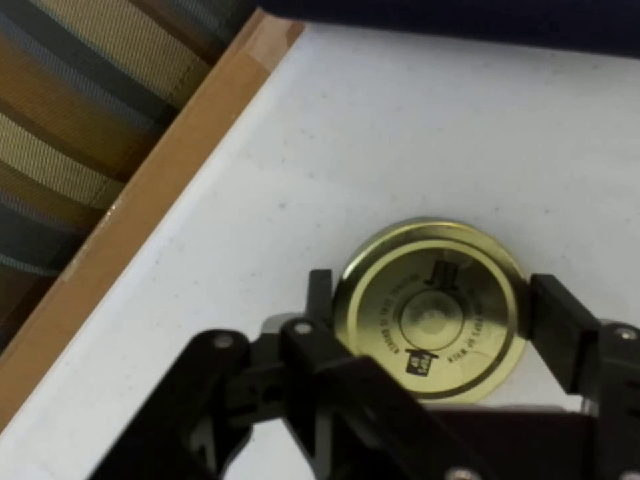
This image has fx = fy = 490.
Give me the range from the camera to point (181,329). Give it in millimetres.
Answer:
Approx. 182 mm
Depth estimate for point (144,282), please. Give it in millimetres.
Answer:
Approx. 180 mm
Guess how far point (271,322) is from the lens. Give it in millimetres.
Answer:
Approx. 172 mm
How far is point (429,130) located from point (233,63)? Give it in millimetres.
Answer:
Approx. 82 mm
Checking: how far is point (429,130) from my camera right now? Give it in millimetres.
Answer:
Approx. 160 mm
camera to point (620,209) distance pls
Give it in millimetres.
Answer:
Approx. 161 mm
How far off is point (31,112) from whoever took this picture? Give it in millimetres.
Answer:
Approx. 208 mm
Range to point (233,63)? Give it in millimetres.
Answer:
Approx. 190 mm
